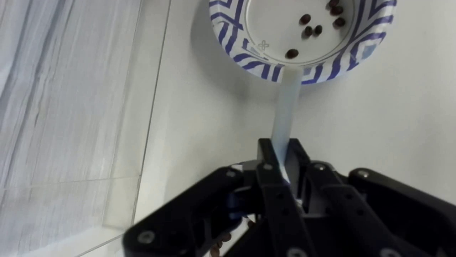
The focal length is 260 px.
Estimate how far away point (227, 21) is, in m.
0.23
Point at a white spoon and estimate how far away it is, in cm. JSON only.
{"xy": [286, 107], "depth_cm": 16.4}
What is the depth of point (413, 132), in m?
0.22
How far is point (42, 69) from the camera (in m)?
0.17
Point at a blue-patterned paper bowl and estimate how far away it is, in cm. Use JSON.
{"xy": [228, 30], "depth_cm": 23.2}
